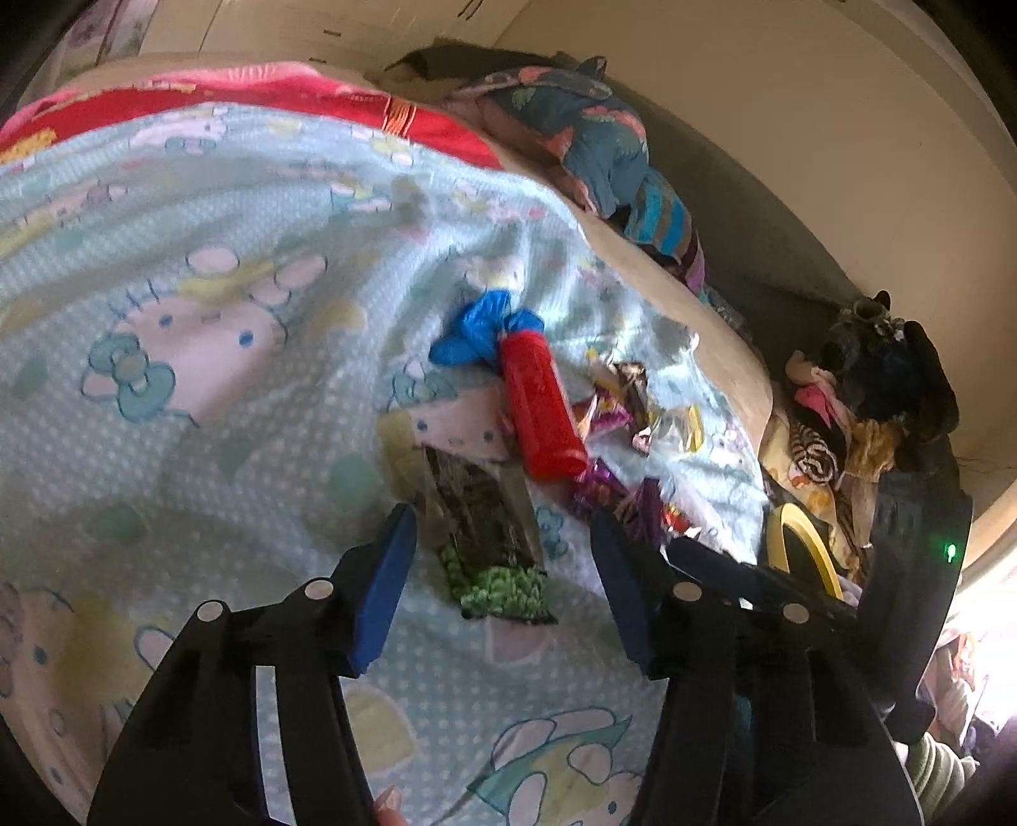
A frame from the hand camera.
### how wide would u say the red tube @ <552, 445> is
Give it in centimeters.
2.9 cm

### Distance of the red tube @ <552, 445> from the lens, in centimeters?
18.8 cm

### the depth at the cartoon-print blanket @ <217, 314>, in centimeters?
13.9 cm

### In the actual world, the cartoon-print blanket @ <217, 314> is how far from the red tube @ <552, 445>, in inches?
6.9 in

